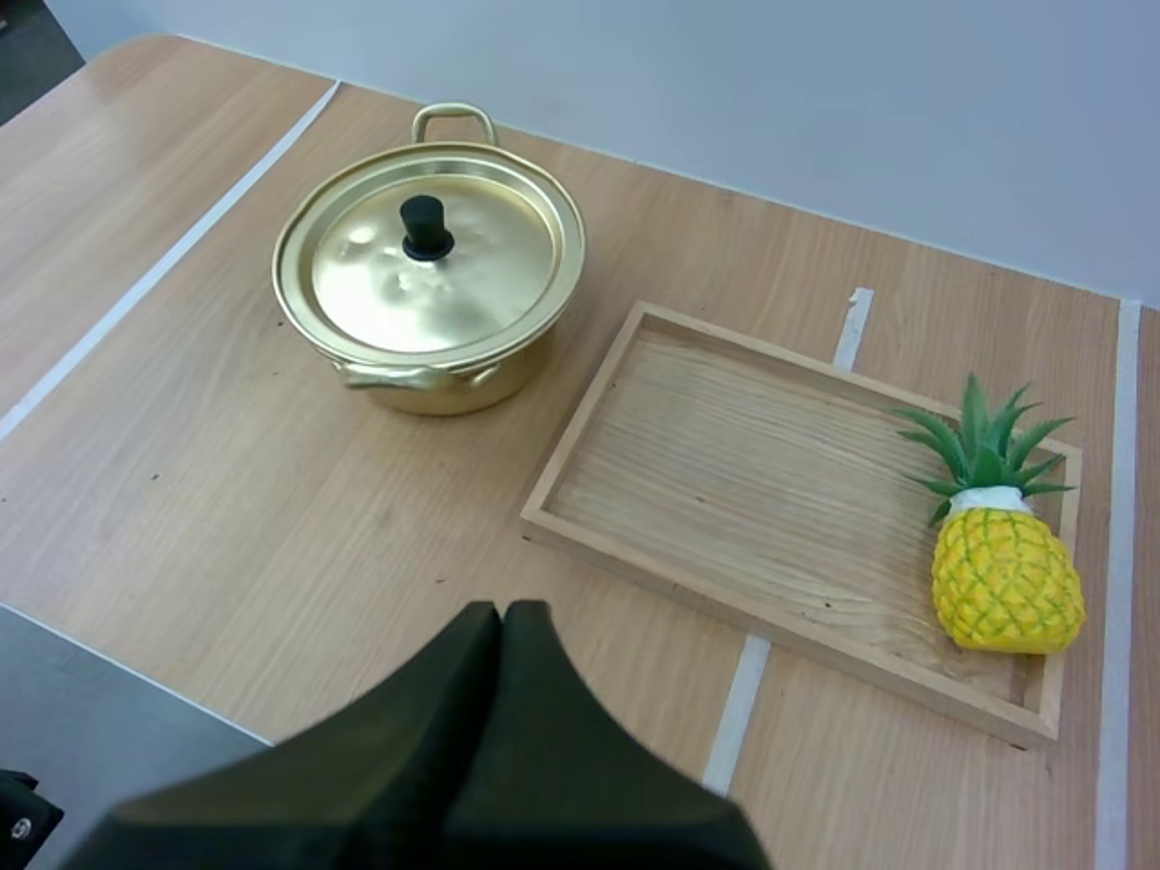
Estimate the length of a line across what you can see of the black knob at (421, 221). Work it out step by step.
Real span ≈ 3.4 cm
Edge pixels: (414, 196), (433, 260)
Apparent span = √((433 - 414)² + (260 - 196)²) = 67 px
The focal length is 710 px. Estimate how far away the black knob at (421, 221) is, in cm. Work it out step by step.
Depth = focal length · real span / apparent span = 710 · 3.4 / 67 = 36.0 cm
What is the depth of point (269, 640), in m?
0.348
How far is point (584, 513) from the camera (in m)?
0.374
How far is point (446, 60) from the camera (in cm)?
52.7
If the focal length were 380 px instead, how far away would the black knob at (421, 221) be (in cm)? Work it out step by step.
Depth = focal length · real span / apparent span = 380 · 3.4 / 67 = 19.3 cm
